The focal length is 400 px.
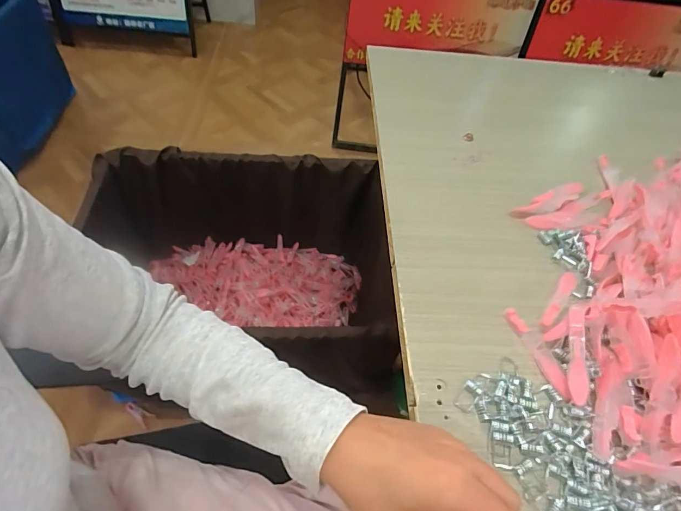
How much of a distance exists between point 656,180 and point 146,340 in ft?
1.80

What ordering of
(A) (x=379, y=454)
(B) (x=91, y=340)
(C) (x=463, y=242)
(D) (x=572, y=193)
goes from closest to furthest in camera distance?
(A) (x=379, y=454)
(B) (x=91, y=340)
(C) (x=463, y=242)
(D) (x=572, y=193)

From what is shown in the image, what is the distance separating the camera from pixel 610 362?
1.030ft

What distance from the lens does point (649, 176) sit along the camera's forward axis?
0.47 meters

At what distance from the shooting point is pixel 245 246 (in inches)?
44.99

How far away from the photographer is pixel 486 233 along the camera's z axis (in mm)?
401

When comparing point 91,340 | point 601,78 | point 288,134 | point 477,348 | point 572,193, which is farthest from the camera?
point 288,134

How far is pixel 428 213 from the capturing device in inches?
16.06

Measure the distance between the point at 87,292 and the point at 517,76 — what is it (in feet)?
1.93

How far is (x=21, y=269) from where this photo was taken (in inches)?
7.81

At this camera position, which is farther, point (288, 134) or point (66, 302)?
point (288, 134)

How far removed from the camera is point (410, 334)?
0.33 m

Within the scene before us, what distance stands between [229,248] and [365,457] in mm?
983

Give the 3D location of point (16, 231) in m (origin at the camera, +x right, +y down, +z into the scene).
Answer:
(-0.160, -0.012, 0.192)

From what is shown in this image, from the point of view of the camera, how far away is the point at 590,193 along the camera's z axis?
1.464 ft

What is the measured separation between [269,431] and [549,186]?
387 millimetres

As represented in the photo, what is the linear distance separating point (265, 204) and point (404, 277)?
27.78 inches

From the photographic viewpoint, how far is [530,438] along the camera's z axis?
0.29 meters

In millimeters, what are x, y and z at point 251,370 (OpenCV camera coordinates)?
(-61, 79, 271)

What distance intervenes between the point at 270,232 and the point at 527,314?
2.781 feet

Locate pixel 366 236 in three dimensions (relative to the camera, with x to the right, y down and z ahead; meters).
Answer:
(0.070, -0.052, 1.114)

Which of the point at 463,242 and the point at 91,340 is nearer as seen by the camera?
the point at 91,340

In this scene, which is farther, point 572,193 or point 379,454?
point 572,193
